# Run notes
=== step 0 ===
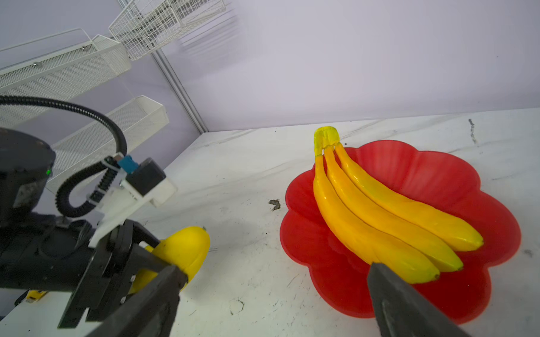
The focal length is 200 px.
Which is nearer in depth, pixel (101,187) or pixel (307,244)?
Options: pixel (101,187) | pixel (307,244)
pixel (101,187)
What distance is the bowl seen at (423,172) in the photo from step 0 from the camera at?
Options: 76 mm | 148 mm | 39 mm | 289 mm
289 mm
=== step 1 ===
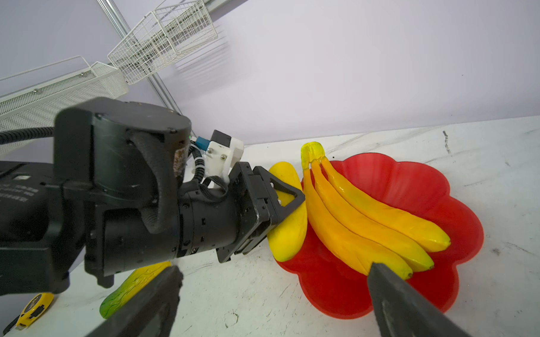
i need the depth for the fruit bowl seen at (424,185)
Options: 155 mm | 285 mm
285 mm
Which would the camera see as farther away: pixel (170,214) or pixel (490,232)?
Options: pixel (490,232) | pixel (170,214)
pixel (490,232)
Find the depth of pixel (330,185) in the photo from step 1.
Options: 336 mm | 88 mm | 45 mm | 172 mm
336 mm
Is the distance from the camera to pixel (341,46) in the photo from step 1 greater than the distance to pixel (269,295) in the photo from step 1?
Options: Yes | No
Yes
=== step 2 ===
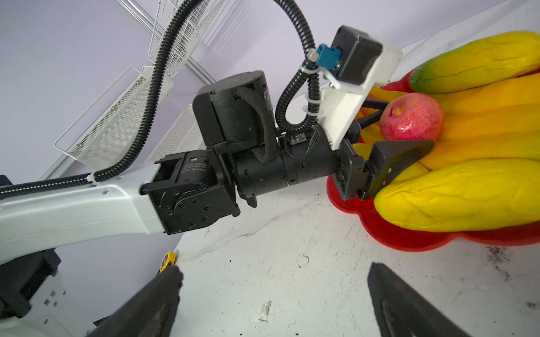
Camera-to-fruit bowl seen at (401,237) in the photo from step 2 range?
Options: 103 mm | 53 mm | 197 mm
197 mm
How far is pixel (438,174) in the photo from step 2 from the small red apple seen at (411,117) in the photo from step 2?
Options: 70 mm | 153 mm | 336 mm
70 mm
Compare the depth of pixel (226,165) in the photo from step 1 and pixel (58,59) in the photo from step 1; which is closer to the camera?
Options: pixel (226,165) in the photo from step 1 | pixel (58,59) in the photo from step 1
pixel (226,165) in the photo from step 1
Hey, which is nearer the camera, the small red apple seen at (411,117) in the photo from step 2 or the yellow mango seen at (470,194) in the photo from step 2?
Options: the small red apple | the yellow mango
the yellow mango
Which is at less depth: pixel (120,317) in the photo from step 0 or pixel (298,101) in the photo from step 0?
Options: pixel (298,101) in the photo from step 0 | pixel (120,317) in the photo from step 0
pixel (120,317) in the photo from step 0
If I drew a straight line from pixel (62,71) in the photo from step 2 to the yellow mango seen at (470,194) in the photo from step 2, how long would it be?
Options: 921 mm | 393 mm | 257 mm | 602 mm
921 mm
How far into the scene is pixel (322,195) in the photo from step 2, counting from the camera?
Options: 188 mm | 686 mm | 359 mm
359 mm
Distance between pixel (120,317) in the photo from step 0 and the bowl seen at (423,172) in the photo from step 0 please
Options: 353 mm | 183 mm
353 mm
